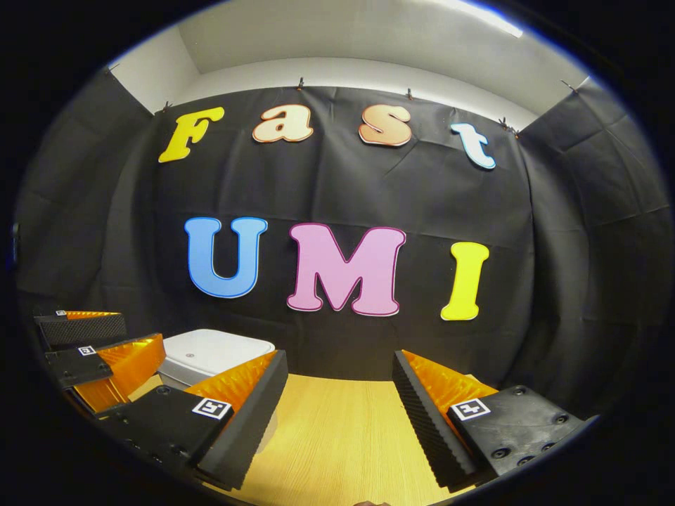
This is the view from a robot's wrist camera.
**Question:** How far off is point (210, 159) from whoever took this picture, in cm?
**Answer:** I'd say 67.2 centimetres.

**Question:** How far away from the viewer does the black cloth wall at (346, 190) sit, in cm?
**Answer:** I'd estimate 70.0 centimetres.

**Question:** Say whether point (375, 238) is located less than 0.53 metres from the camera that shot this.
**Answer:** no

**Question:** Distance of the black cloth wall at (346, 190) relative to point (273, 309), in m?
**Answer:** I'd say 0.506 metres.

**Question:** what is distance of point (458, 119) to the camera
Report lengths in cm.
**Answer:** Looks like 73.8 centimetres.

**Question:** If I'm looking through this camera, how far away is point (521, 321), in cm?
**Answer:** It's roughly 66.7 centimetres from the lens.

